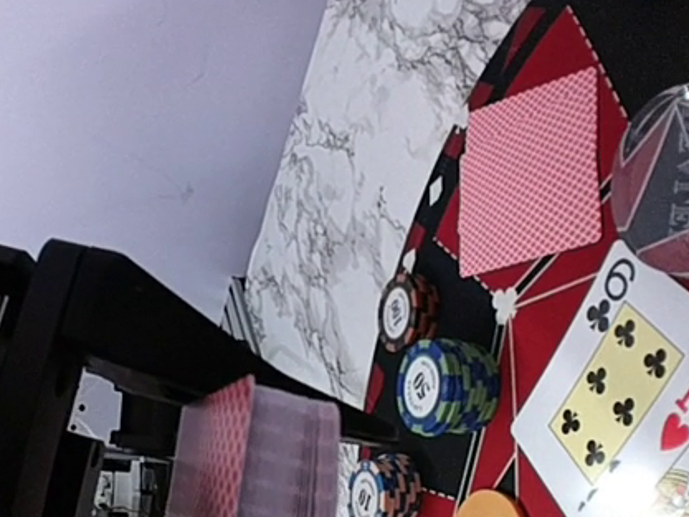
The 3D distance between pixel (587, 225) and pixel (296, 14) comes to forty-eight centimetres.
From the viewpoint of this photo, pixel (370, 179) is thirty-nine centimetres away.
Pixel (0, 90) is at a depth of fifty-three centimetres.
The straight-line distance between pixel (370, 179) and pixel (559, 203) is nineteen centimetres.
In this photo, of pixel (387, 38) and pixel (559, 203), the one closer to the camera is pixel (559, 203).
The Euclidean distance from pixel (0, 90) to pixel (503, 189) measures fifty-five centimetres.
